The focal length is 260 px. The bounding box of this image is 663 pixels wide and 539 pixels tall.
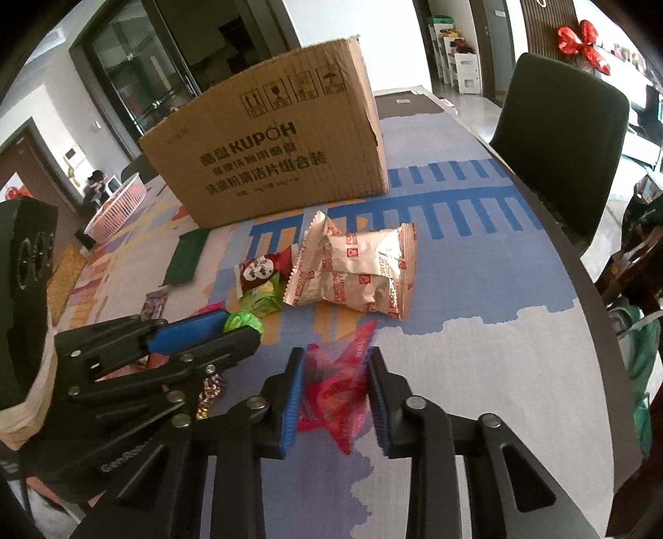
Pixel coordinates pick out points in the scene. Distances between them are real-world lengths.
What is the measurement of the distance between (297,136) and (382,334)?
0.548 ft

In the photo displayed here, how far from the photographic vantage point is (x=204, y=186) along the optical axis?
9.10 inches

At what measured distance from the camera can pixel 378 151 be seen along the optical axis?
0.192 m

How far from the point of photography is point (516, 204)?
0.595 ft

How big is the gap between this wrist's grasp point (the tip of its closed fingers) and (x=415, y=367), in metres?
0.048

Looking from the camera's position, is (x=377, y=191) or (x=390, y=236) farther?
(x=377, y=191)

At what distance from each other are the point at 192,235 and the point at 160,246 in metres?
0.100

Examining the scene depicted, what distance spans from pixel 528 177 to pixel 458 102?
264.6cm

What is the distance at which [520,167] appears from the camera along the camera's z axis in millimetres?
501

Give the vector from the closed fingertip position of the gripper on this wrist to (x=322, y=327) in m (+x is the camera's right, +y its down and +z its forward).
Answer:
(-0.010, -0.008, 0.041)

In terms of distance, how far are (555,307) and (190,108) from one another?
1.060 ft

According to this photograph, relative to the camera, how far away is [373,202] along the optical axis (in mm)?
230

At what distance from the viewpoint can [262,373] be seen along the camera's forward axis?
6.39 inches

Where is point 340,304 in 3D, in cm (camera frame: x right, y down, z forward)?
(0.4, 1.3, 17.7)

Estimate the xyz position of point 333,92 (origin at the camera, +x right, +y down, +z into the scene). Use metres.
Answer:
(-0.001, -0.142, 0.148)

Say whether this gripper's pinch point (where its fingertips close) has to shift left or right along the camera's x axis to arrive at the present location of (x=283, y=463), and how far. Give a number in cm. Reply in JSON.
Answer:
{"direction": "left", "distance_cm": 3.2}

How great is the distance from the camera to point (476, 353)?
13.0 cm

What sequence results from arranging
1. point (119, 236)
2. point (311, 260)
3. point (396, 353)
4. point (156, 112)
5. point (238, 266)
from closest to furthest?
point (396, 353) < point (311, 260) < point (238, 266) < point (119, 236) < point (156, 112)

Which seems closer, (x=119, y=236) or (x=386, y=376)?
(x=386, y=376)

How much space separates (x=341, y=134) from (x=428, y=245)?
112 mm

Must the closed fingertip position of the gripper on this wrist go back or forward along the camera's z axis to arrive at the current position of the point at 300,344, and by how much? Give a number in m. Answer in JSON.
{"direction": "forward", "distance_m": 0.039}

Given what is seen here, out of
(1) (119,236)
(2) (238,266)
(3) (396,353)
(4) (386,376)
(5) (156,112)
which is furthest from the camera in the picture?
(5) (156,112)

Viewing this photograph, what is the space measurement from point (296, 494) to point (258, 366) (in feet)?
0.299

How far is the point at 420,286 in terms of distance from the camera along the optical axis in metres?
0.167

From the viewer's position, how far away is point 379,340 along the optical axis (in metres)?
0.154

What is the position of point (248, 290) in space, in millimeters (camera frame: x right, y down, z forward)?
(-70, 4, 199)
